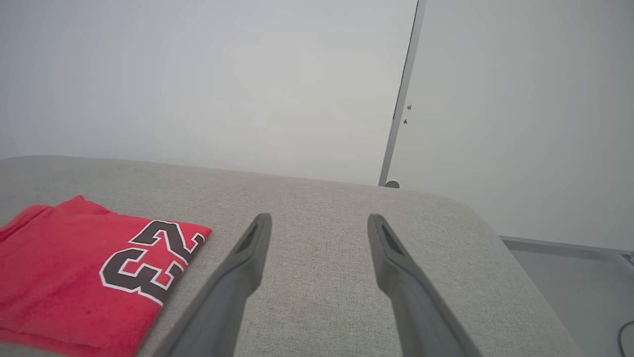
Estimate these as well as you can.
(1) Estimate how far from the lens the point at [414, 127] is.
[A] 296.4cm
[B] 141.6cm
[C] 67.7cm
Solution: C
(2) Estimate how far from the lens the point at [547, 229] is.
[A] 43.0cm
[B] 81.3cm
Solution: B
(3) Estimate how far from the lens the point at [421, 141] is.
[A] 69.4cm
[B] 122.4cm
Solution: A
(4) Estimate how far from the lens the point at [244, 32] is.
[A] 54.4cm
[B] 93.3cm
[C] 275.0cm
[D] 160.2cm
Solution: A
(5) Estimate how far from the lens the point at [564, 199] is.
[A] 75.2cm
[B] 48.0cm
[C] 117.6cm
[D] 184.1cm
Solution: A
